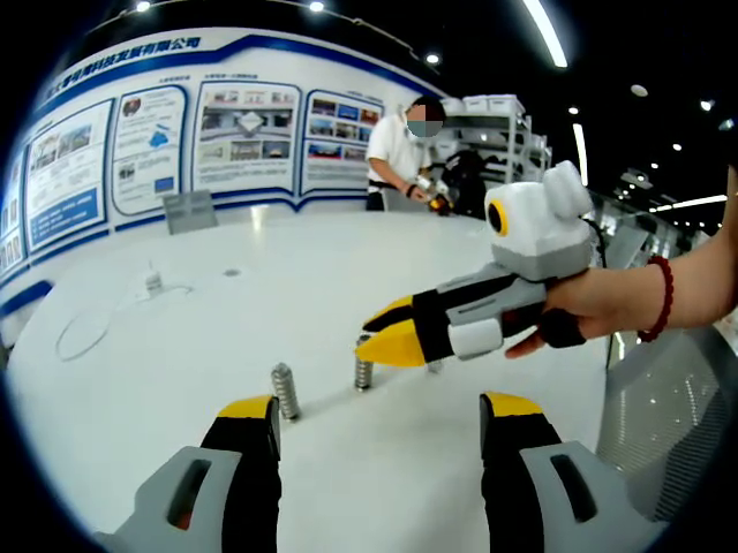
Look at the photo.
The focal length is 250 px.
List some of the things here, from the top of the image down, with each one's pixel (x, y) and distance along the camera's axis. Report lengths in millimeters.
- white storage bin: [474, 104], 1920 mm
- white storage bin: [509, 105], 1622 mm
- white storage bin: [451, 106], 2075 mm
- white storage bin: [445, 149], 2415 mm
- black backpack: [462, 169], 2129 mm
- metal spring: [363, 370], 205 mm
- metal spring: [283, 380], 152 mm

